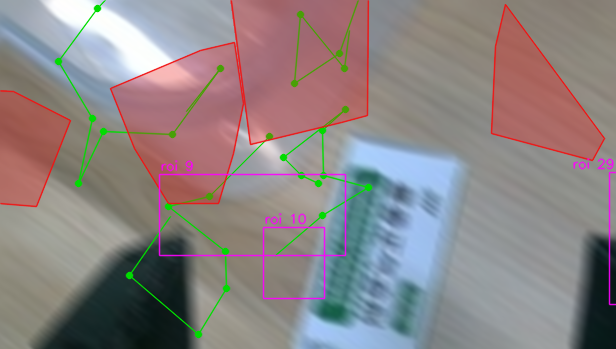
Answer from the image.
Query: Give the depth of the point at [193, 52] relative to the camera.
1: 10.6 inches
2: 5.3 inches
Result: 1
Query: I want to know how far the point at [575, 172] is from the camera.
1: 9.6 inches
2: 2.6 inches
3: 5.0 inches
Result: 1
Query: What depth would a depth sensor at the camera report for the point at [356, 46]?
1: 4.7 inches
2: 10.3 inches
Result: 2
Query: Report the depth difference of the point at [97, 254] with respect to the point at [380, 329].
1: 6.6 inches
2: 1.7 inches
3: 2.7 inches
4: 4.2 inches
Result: 4
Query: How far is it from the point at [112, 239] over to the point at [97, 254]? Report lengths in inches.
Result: 0.3 inches
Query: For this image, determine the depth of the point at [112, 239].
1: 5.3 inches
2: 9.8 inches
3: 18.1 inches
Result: 2
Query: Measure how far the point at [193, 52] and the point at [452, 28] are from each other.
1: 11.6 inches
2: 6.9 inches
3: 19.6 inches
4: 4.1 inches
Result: 4
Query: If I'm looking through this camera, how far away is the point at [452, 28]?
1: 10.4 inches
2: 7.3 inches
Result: 1
